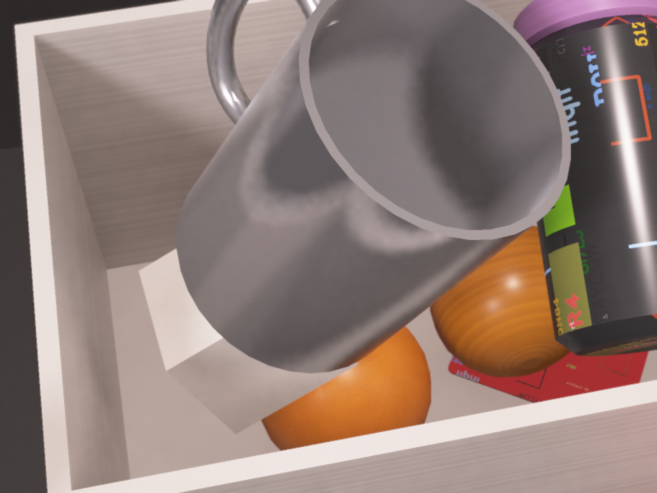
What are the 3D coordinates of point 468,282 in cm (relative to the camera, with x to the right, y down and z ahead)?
(6.0, 1.5, 50.0)

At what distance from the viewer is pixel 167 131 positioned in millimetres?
503

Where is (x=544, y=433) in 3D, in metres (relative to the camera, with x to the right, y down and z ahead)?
(0.067, 0.058, 0.359)

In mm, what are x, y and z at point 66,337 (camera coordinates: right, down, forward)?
(-88, 30, 388)

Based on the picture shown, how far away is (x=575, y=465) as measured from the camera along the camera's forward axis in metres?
0.39

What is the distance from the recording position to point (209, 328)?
16.83 inches

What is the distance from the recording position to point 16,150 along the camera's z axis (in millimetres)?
627

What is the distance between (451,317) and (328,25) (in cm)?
18.9

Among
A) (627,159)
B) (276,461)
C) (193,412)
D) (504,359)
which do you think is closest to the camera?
(276,461)

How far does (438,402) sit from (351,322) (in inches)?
7.30

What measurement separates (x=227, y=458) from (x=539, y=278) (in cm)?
16.2

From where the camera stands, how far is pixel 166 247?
575 mm

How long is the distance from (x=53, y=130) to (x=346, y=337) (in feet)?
0.51

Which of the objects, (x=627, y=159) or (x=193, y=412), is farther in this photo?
(x=193, y=412)

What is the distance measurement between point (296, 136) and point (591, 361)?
279mm

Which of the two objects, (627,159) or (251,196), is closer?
(251,196)

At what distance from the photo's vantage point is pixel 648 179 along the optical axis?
1.237 feet

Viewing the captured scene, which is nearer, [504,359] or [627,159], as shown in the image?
[627,159]

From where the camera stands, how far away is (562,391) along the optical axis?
0.54 metres

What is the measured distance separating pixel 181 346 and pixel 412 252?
135 millimetres

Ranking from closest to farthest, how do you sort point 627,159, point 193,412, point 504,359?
point 627,159
point 504,359
point 193,412

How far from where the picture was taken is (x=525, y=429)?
13.89 inches

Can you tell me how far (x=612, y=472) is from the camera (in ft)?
1.31
